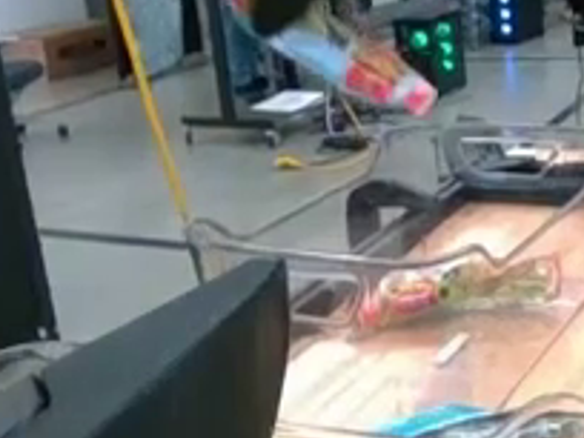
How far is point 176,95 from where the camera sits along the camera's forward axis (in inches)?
193.68

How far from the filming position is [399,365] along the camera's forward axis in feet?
1.84

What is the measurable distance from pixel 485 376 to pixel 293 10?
0.23 meters

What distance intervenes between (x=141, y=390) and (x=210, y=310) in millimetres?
16

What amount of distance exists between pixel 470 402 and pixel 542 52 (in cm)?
464.6

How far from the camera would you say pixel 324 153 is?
3.76 m

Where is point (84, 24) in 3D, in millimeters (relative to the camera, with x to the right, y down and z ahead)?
(-1186, -1155, 5786)

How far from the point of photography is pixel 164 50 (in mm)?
5014

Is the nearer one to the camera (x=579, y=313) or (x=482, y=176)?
(x=579, y=313)

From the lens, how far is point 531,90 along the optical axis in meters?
4.15

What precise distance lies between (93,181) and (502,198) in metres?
3.40

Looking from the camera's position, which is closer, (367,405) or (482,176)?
(367,405)

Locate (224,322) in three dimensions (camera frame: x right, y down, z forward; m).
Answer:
(-0.006, 0.010, 0.093)

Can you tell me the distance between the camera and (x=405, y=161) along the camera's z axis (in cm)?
91.9

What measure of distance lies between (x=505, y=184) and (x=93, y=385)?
0.77 metres

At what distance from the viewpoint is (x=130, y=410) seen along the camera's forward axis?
7.8cm

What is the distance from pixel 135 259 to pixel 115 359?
10.040ft

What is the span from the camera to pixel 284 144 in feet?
13.01

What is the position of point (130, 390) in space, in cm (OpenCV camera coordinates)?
(-1.2, 1.3, 8.0)

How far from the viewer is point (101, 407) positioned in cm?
7.6
